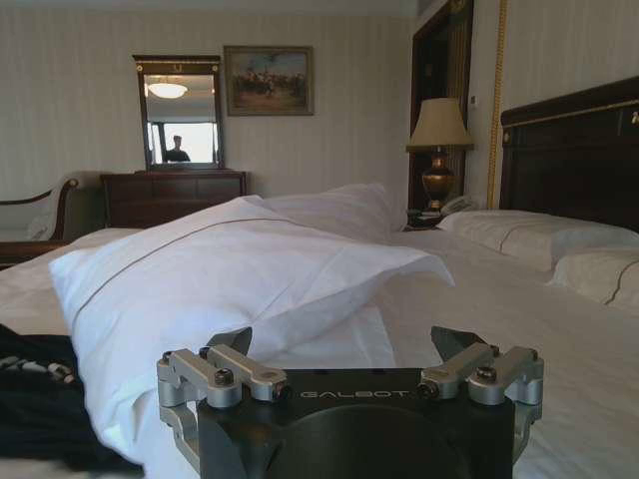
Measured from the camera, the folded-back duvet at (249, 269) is 1.2ft away.
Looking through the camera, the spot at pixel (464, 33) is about 8.5ft away.
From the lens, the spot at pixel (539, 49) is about 6.2ft away.
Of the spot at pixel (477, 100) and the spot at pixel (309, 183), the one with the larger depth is the spot at pixel (309, 183).
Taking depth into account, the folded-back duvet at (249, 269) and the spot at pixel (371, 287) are 0.4ft apart.
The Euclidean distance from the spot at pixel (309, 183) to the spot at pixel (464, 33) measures 5.9ft.
